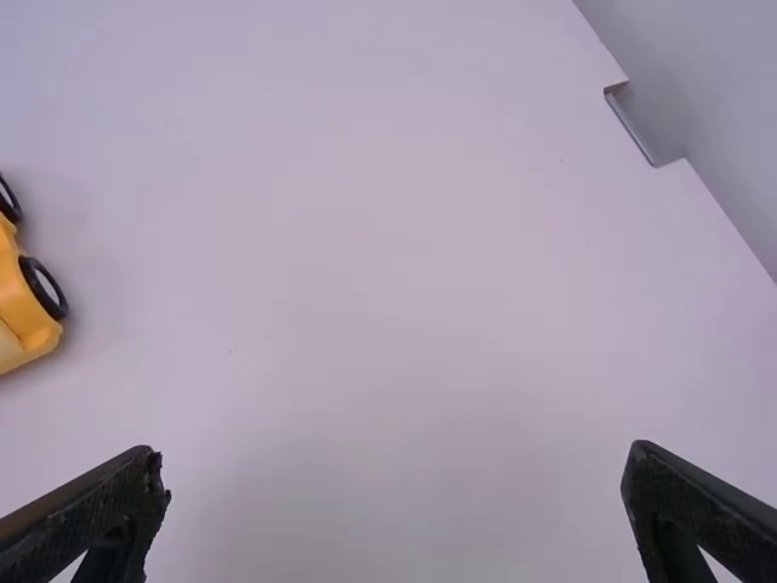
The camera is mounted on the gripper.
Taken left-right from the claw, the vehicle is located 5.1 inches left.
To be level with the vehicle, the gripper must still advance 3.2 inches.
